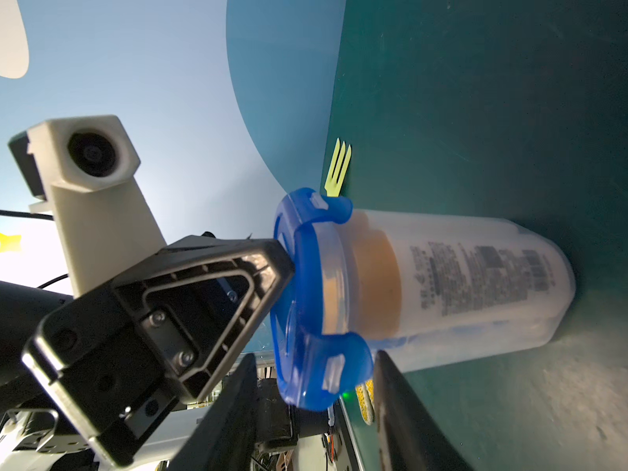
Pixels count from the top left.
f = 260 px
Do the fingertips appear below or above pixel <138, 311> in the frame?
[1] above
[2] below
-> 2
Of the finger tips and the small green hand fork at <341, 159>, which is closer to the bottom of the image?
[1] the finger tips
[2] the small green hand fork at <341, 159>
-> 1
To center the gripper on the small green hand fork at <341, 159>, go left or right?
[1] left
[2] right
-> 2
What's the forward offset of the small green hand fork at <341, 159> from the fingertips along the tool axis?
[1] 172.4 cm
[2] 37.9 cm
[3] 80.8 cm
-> 2
